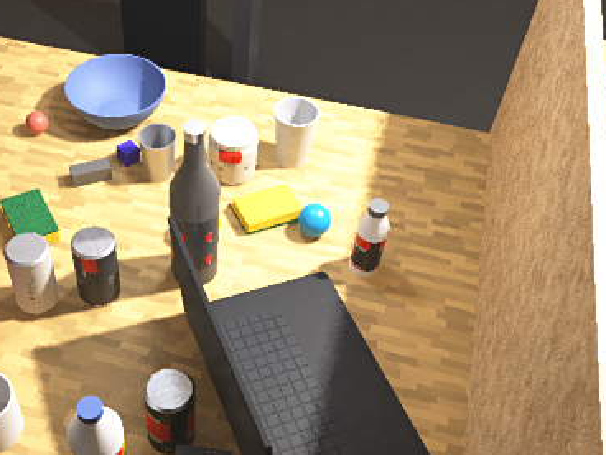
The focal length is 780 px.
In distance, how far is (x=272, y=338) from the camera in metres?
1.182

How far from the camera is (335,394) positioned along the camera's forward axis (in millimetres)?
1130

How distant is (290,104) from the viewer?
1.427m

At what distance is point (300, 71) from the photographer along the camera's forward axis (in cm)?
276.5

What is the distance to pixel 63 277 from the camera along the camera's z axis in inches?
48.47

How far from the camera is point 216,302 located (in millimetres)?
1217

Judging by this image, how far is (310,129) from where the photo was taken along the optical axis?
4.550 feet

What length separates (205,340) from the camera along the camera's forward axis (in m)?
1.059

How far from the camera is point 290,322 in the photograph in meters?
1.207
